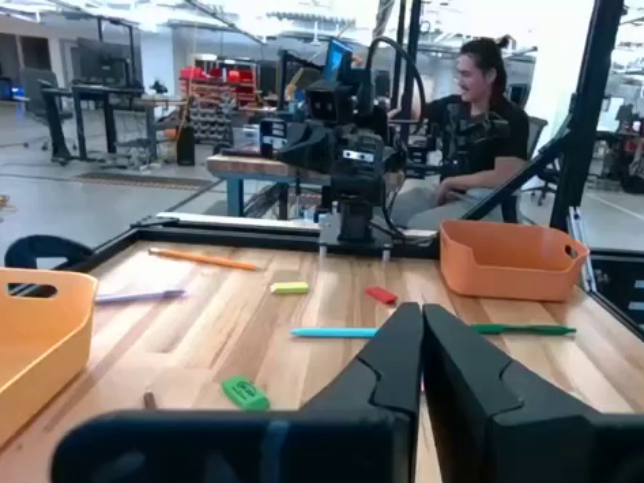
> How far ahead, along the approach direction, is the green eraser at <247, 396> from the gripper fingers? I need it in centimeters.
21.0
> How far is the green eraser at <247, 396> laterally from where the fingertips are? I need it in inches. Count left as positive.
5.1
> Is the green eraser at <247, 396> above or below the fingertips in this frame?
below
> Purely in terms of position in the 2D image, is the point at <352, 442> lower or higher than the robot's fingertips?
lower
